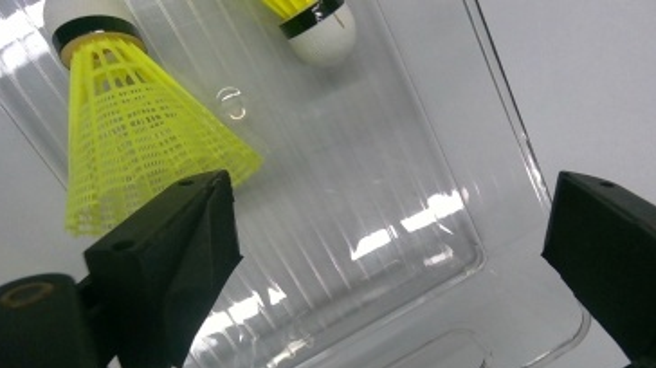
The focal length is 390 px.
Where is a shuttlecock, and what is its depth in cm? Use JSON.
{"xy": [318, 26], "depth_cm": 14.0}
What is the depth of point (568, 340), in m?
0.235
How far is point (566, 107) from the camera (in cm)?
20.1
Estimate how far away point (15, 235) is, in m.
0.161
